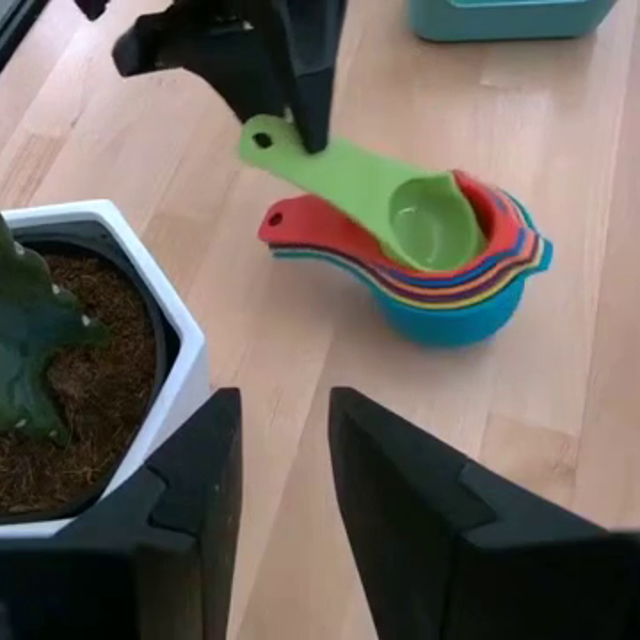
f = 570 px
is the measuring cups seen at 436,249 more right than the gripper fingers
Return a boolean. true
Would the gripper still be short of the measuring cups seen at 436,249 after advancing 40 cm in the direction it points? Return a boolean. false
